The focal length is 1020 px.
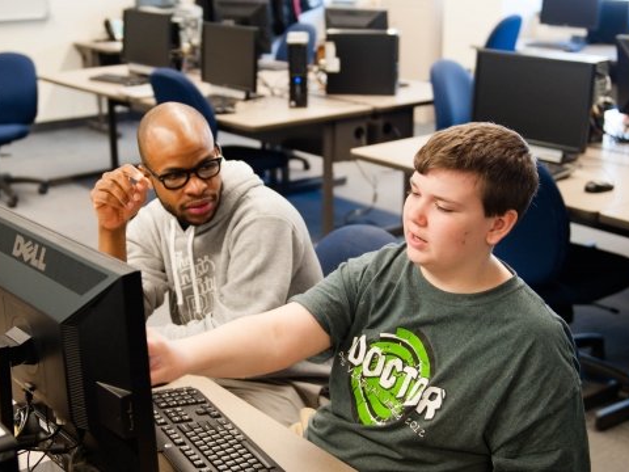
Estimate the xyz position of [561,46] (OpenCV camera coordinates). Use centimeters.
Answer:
(169, -130, 710)

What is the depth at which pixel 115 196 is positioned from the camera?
2.07 metres

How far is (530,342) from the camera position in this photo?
1577 mm

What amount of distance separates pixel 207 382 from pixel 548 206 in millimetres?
1414

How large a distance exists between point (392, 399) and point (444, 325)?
0.51 feet

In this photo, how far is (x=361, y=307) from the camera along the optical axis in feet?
5.84

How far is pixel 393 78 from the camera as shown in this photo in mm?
5145

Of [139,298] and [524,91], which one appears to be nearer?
[139,298]

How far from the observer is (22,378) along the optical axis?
150 cm

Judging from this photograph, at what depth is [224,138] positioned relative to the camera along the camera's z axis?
24.5ft

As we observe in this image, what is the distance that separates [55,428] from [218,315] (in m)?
0.73

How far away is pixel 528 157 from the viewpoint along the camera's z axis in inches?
62.9

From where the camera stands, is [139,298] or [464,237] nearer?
[139,298]

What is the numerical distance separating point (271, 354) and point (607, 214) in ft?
5.67

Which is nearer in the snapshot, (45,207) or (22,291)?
(22,291)

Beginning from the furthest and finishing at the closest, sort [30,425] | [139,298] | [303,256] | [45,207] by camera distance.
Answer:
[45,207]
[303,256]
[30,425]
[139,298]

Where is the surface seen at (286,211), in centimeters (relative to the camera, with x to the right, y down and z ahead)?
(-6, -5, 217)

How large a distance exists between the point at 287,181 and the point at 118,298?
4.67m

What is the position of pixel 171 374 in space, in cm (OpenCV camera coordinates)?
(-23, 22, 163)

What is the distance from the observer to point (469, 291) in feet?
5.40

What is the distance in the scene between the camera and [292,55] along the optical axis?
4.87m

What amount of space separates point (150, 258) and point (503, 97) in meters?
1.97

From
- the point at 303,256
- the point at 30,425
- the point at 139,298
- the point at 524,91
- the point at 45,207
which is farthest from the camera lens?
the point at 45,207
